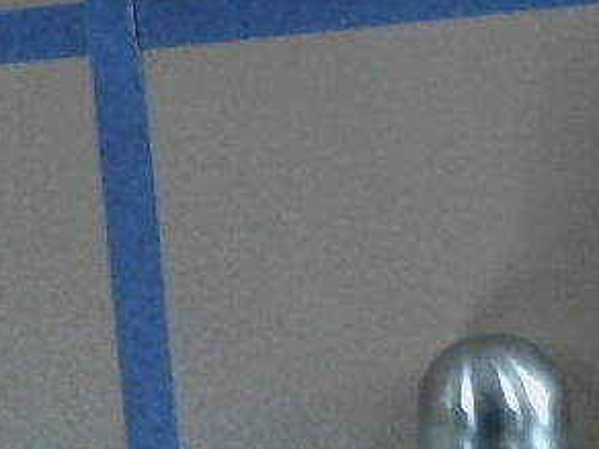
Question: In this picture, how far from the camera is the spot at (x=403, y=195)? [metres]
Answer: 0.166 metres or so.

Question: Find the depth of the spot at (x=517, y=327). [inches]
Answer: Somewhere near 6.4 inches.

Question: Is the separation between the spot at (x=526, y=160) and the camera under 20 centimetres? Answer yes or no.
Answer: yes

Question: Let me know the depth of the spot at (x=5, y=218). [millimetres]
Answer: 187 millimetres, roughly.

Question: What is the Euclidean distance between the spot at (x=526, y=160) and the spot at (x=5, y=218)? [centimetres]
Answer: Roughly 9.7 centimetres in a straight line.

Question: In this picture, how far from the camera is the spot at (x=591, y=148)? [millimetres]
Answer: About 156 millimetres from the camera.

